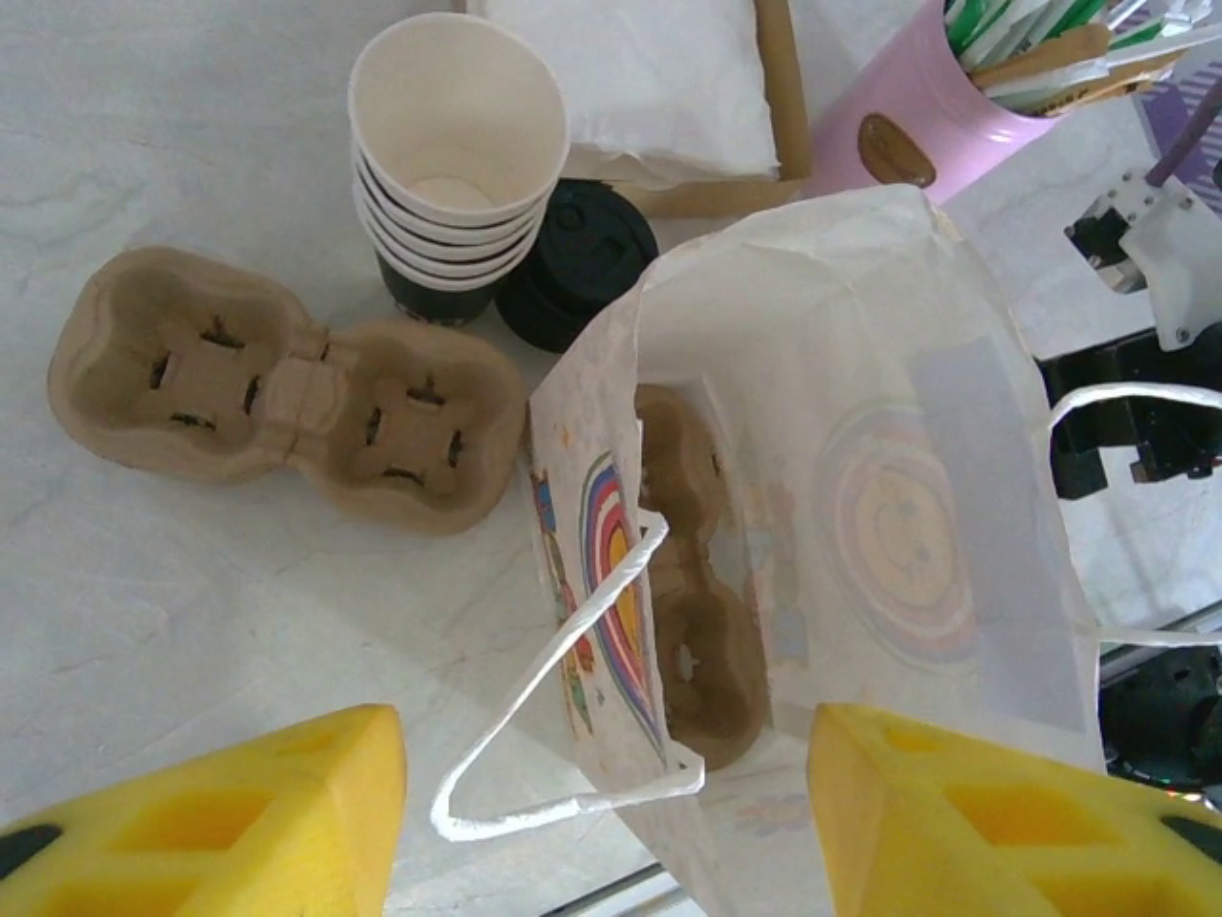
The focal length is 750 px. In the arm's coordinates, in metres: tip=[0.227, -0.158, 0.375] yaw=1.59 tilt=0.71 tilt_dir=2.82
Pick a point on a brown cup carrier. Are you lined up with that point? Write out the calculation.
Brown cup carrier: pixel (193, 371)
Where the gripper would land if it went straight down: (430, 645)
Offset right in the picture ≈ -0.130 m
Offset up in the picture ≈ 0.142 m
Picture right, in the arm's axes = (cos(yaw), sin(yaw)) = (cos(1.59), sin(1.59)) = (-0.019, 1.000)
Picture up, in the arm's axes = (-sin(yaw), cos(yaw)) = (-1.000, -0.019)
Move = offset right * picture right + offset up * picture up = -0.130 * (-0.019, 1.000) + 0.142 * (-1.000, -0.019) = (-0.140, -0.133) m
Target = tip + move = (0.227, -0.158) + (-0.140, -0.133) = (0.087, -0.291) m
Distance to move = sqrt((-0.140)^2 + (-0.133)^2) = 0.193 m
Lined up (within 0.02 m)? 0.193 >= 0.02, so no
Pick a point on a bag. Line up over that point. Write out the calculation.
Bag: pixel (837, 335)
Where the gripper would land if it went straight down: (430, 645)
Offset right in the picture ≈ 0.151 m
Offset up in the picture ≈ 0.131 m
Picture right, in the arm's axes = (cos(yaw), sin(yaw)) = (cos(1.59), sin(1.59)) = (-0.019, 1.000)
Picture up, in the arm's axes = (-sin(yaw), cos(yaw)) = (-1.000, -0.019)
Move = offset right * picture right + offset up * picture up = 0.151 * (-0.019, 1.000) + 0.131 * (-1.000, -0.019) = (-0.134, 0.149) m
Target = tip + move = (0.227, -0.158) + (-0.134, 0.149) = (0.093, -0.009) m
Distance to move = sqrt((-0.134)^2 + 0.149^2) = 0.200 m
Lined up before the move (within 0.02 m)? 0.200 >= 0.02, so no
